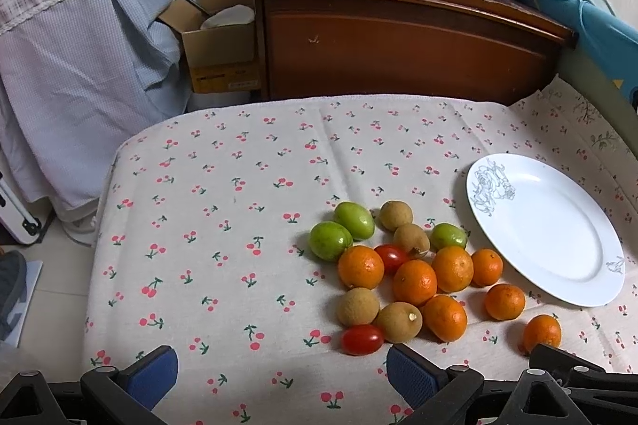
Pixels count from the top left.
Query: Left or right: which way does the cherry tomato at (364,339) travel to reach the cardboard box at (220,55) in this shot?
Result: left
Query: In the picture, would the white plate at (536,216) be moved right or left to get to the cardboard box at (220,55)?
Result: left
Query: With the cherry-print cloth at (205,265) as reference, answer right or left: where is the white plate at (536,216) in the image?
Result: right
